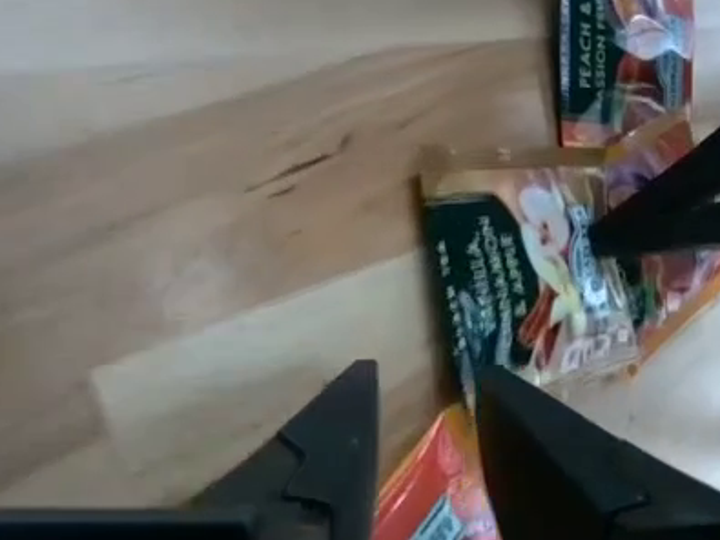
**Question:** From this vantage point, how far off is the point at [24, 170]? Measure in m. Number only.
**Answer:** 0.086

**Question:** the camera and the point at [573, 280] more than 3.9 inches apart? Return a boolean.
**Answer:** true

